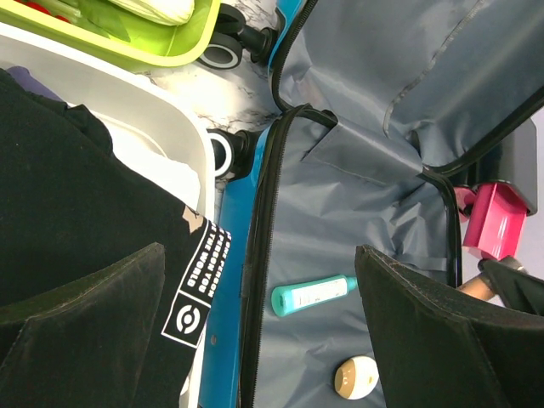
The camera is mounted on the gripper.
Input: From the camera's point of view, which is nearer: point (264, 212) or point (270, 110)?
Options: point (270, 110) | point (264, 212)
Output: point (264, 212)
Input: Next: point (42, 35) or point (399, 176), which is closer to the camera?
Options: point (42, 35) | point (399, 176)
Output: point (42, 35)
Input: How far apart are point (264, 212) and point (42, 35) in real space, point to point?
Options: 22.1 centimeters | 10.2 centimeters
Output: 22.1 centimeters
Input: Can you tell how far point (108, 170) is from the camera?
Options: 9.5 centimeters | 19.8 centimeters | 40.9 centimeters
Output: 19.8 centimeters
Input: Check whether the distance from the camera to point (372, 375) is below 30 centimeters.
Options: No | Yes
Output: No
